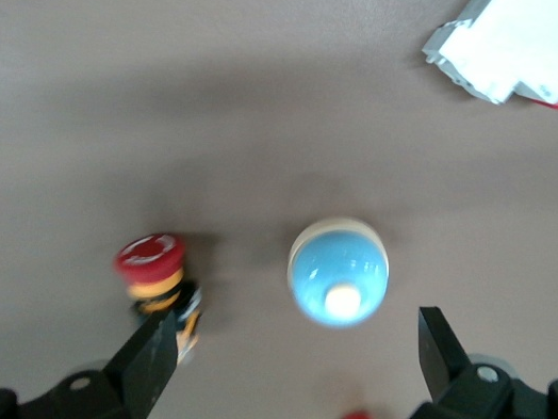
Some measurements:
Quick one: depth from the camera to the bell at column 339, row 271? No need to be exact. Approximately 23 cm
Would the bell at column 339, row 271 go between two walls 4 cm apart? No
